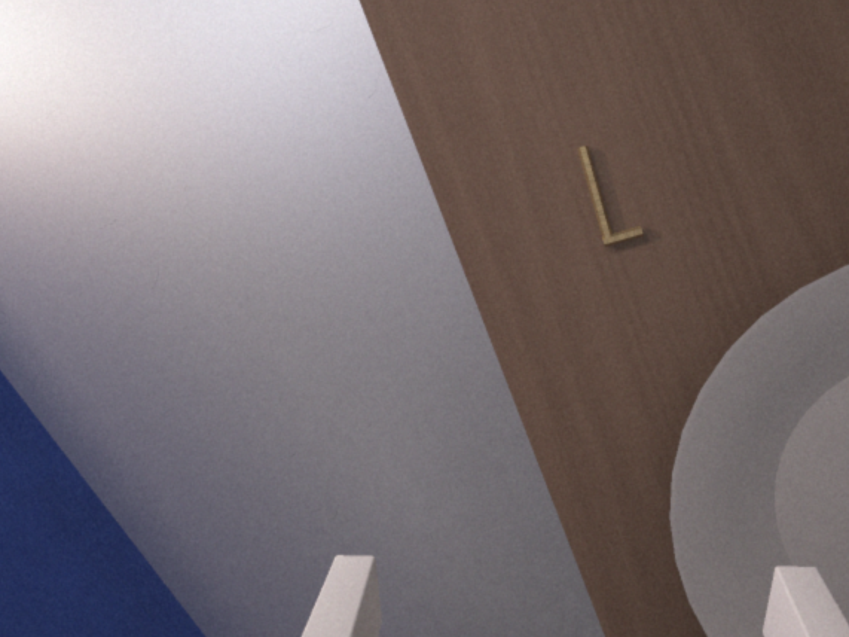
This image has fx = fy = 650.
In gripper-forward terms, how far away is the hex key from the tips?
22.7 cm.
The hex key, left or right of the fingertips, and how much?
2.6 cm right.
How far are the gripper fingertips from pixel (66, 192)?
38.6 cm.
